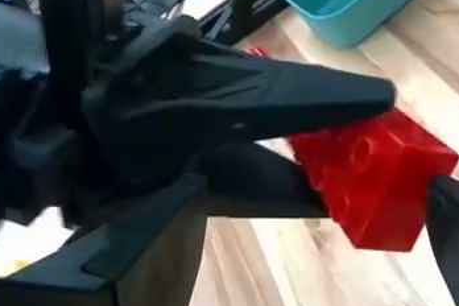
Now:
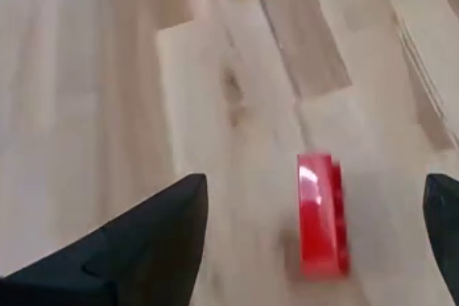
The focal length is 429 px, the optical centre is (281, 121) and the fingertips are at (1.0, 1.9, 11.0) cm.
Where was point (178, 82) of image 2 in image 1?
[265, 222]
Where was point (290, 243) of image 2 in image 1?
out of view
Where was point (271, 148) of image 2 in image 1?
[354, 260]
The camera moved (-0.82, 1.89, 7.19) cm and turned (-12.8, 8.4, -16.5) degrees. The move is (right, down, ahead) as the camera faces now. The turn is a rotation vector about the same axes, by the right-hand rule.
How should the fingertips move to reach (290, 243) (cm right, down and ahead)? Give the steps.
Same point in image 1: out of view, so can't triangulate
Depth ~ 25.2 cm
Right of the camera = (x - centre x) * depth / focal length = (290 - 281) * 25.2 / 429 = 0.5 cm
Down from the camera = (y - centre y) * depth / focal length = (243 - 121) * 25.2 / 429 = 7.2 cm
Offset = (right, down, depth) - fingertips = (0.5, 7.2, 25.2) - (1.0, 1.9, 11.0) = (-0.5, 5.3, 14.2) cm
Between the fingers? no
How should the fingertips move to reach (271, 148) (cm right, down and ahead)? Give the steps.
Same point in image 1: (354, 260)
Lens distortion: small, but the point shifts too little to triangulate reliably
Depth ~ 28.2 cm
Right of the camera = (x - centre x) * depth / focal length = (271 - 281) * 28.2 / 429 = -0.7 cm
Down from the camera = (y - centre y) * depth / focal length = (148 - 121) * 28.2 / 429 = 1.8 cm
Offset = (right, down, depth) - fingertips = (-0.7, 1.8, 28.2) - (1.0, 1.9, 11.0) = (-1.7, -0.1, 17.2) cm
Between the fingers? no
